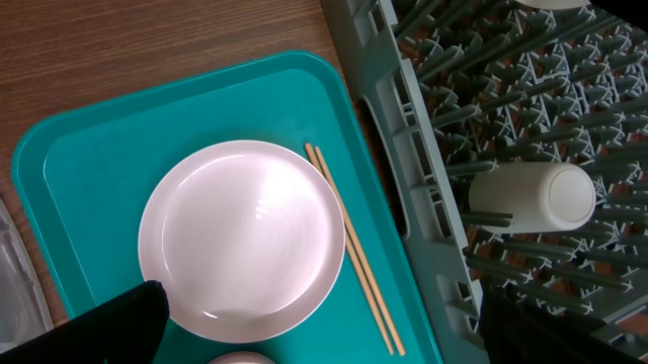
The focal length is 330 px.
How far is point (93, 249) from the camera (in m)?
0.293
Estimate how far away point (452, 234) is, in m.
0.268
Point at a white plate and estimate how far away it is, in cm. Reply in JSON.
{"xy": [243, 238], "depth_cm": 31.9}
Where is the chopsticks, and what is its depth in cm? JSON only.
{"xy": [348, 243], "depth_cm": 34.2}
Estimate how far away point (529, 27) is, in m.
0.399
